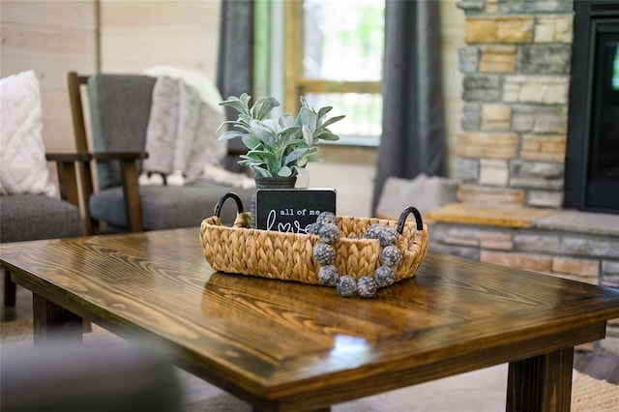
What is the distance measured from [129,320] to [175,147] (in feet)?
7.33

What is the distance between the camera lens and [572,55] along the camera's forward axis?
3.14m

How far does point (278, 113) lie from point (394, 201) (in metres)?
1.08

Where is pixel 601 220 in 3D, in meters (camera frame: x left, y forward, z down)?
(-1.05, 3.00, 0.05)

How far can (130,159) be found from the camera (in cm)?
306

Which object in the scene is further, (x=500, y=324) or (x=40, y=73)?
(x=40, y=73)

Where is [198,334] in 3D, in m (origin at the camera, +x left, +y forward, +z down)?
(0.17, 1.28, 0.20)

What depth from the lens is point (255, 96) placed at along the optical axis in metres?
4.48

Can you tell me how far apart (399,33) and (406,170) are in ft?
2.10

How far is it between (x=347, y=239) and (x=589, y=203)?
1.88 meters

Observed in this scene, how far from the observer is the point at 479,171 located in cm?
332

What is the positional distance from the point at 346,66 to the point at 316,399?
3434mm

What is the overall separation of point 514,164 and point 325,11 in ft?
5.36

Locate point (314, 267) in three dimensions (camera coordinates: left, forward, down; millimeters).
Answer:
(-10, 1613, 119)

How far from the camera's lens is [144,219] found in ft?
10.2

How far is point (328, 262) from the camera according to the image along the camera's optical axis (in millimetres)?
1581

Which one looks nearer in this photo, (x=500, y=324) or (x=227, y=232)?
(x=500, y=324)

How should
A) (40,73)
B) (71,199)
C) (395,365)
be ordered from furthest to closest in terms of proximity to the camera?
(40,73), (71,199), (395,365)

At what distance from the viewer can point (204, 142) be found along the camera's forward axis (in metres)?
3.65

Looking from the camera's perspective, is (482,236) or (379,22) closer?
(482,236)

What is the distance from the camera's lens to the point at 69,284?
5.34 ft

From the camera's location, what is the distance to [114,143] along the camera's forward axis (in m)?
3.46

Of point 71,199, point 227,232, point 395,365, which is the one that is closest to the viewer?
point 395,365
